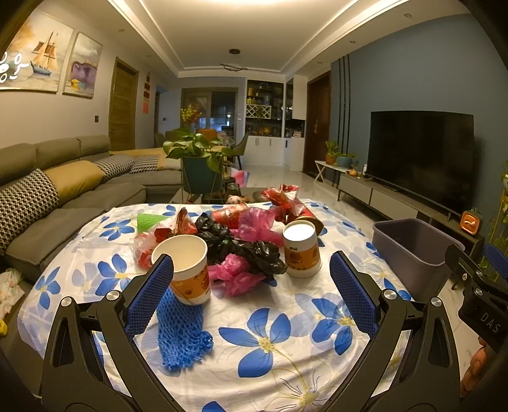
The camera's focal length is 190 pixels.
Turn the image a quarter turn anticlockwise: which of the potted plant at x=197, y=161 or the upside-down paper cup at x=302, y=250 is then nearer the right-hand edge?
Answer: the upside-down paper cup
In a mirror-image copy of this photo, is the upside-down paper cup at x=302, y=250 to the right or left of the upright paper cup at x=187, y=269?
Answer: left
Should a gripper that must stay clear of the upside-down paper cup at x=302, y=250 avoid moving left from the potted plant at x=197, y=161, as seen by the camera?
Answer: no
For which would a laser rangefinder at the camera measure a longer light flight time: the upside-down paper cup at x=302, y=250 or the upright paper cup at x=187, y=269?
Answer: the upside-down paper cup
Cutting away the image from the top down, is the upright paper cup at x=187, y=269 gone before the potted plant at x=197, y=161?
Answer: no
